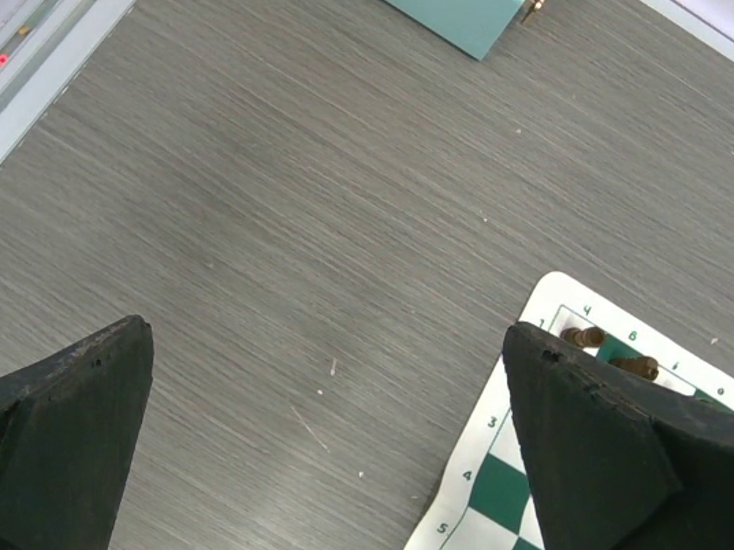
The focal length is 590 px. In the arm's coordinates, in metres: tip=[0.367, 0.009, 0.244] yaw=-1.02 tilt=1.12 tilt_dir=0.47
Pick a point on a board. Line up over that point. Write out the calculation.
Board: at (474, 545)
Going straight down, the gripper lands at: (269, 376)
Error right in the picture ≈ 0.129 m
Error up in the picture ≈ -0.101 m
Picture right, in the arm's axes = (cos(yaw), sin(yaw)) = (cos(-1.02), sin(-1.02)) = (0.523, -0.852)
Picture up, in the arm's axes = (-sin(yaw), cos(yaw)) = (0.852, 0.523)
Move = error right × picture right + error up × picture up = 0.129 × (0.523, -0.852) + (-0.101) × (0.852, 0.523) = (-0.019, -0.163) m
New position = tip + move = (0.367, 0.009) + (-0.019, -0.163) = (0.348, -0.154) m
Distance to move = √((-0.019)² + (-0.163)²) = 0.164 m
Lined up before the move (within 0.02 m)? 0.164 ≥ 0.02, so no
